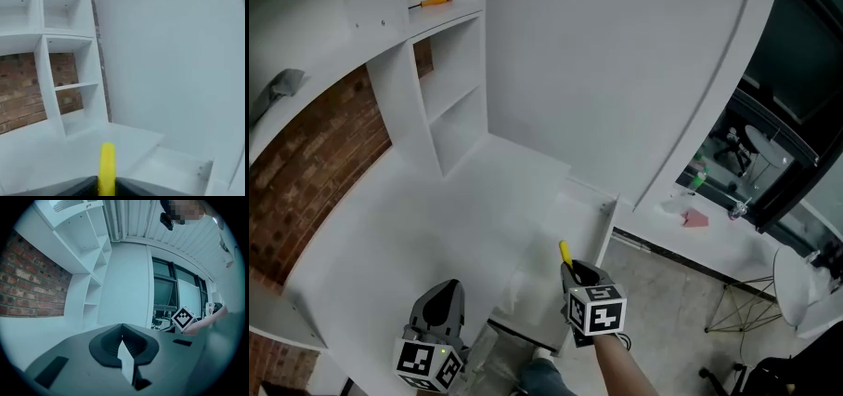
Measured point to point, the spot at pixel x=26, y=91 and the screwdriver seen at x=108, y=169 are 30.9 inches apart.
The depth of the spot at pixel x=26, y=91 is 24.5 inches.
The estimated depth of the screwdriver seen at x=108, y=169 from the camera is 3.9 inches.
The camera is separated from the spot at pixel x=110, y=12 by 35.0 inches.
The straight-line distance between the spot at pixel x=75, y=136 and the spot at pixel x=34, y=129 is 10.9 inches.
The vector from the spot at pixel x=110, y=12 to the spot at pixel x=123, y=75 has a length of 20.4 inches.
